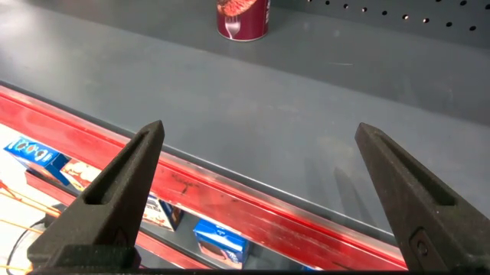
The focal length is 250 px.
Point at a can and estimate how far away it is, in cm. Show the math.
Position in the image: (243, 19)
Opposite edges: (217, 20), (268, 20)
Size in pixels = 268 - 217 = 51 px
True size: about 5.6 cm
Depth = focal length * true size / size in pixels = 250 * 5.6 / 51 = 27.5 cm
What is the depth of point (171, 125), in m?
0.195
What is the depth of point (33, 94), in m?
0.220
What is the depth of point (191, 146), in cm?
18.1
